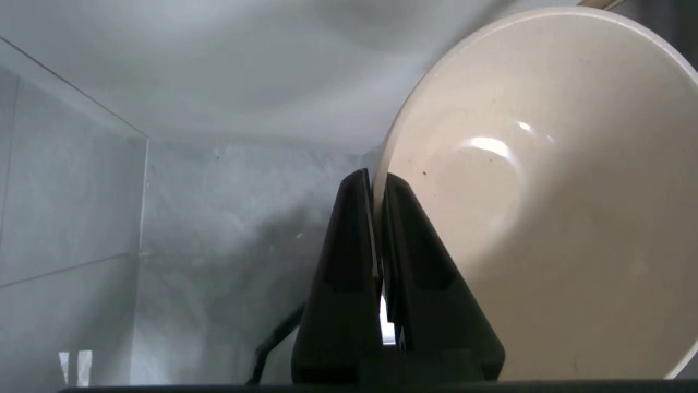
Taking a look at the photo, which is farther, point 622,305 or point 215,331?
point 215,331

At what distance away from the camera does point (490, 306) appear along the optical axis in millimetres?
169

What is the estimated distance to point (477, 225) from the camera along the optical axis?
0.585ft

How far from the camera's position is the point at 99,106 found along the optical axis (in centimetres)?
43.6

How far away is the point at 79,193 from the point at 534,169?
537 mm

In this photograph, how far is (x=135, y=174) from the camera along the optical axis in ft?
2.178

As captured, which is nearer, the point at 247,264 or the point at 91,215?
the point at 91,215

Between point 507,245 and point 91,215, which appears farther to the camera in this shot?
point 91,215

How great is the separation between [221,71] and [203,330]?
1.944 feet

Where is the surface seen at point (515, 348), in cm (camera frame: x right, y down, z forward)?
(7.2, 6.5, 15.2)

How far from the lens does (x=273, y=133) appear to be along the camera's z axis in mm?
567

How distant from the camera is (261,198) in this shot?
0.761 meters

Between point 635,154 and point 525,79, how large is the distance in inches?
2.41

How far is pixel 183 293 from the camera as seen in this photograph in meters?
0.726

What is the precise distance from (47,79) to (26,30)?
0.360 feet

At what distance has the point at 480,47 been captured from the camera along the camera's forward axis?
0.132m

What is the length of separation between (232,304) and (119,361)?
0.219m

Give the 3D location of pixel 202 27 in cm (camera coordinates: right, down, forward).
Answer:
(-10.7, -12.5, 25.6)

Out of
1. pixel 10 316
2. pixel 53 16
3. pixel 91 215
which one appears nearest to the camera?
pixel 53 16

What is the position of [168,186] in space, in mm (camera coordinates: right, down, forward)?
(-368, -28, 719)

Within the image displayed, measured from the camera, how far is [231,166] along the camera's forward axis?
0.750 meters

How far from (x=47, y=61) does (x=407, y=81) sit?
0.332m

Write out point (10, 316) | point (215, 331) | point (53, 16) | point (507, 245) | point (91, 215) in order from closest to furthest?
point (507, 245)
point (53, 16)
point (10, 316)
point (91, 215)
point (215, 331)
